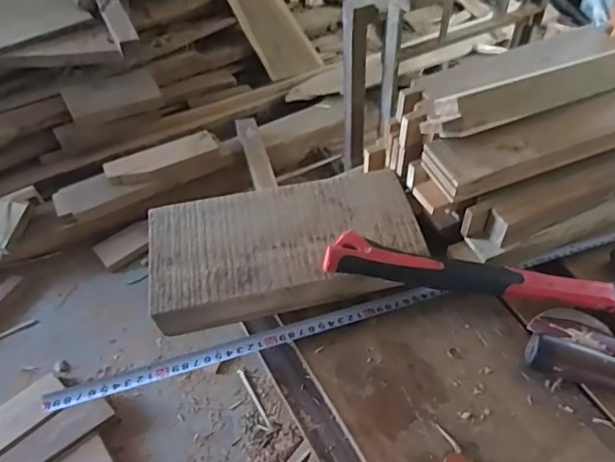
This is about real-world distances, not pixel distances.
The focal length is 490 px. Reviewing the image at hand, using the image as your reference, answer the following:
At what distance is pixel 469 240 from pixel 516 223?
49 millimetres

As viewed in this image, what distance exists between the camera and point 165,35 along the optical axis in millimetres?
2085

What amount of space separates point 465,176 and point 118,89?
5.942 feet

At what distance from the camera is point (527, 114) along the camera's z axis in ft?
1.587

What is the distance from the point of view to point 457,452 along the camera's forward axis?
0.375m

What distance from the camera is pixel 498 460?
1.215 feet

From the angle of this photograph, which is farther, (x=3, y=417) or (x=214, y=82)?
(x=214, y=82)

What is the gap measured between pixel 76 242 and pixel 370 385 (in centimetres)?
152.6

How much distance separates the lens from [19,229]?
165.8cm

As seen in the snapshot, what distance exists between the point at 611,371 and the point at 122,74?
6.483ft

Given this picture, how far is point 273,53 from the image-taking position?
2.158 metres

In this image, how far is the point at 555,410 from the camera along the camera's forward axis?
393 mm

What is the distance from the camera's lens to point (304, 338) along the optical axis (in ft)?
1.509

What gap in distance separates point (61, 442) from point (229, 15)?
5.543 ft

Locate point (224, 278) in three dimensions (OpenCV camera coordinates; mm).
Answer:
(-75, 47, 462)

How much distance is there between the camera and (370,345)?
0.450 metres

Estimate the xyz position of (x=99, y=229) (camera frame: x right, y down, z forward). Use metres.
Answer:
(-0.673, 0.008, 1.713)

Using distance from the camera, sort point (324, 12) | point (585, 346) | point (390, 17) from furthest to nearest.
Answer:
point (324, 12), point (390, 17), point (585, 346)

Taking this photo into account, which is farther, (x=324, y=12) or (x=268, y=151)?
(x=324, y=12)

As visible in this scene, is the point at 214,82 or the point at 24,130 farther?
the point at 214,82

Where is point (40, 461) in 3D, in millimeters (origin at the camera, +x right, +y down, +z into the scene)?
(-663, 585, 1240)

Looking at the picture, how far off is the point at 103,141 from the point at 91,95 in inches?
6.15

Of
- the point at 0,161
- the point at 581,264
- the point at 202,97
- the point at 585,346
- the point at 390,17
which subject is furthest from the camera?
the point at 202,97
